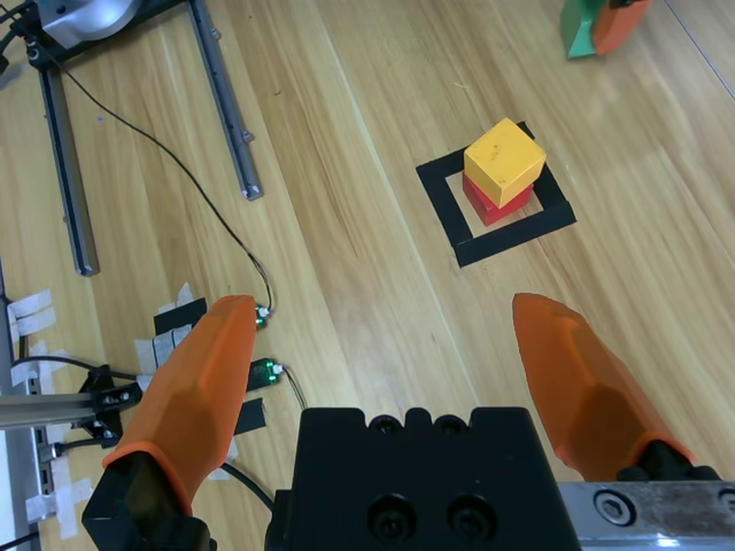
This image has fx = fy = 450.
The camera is 38 centimetres above the table.
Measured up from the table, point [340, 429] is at 30 centimetres.
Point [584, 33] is 4 centimetres above the table.
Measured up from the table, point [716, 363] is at 0 centimetres.
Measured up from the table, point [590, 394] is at 26 centimetres.
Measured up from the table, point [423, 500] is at 30 centimetres.
